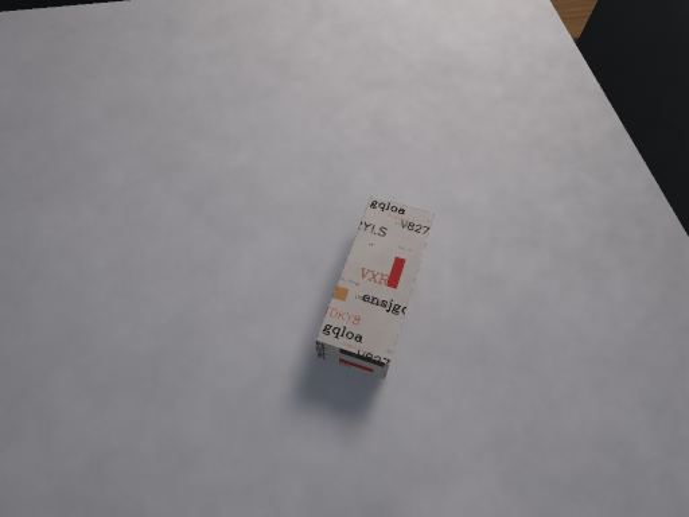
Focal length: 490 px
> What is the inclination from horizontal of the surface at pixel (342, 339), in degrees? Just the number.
1
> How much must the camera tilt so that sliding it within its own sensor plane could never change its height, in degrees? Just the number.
29
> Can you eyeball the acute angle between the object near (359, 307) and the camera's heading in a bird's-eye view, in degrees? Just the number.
17
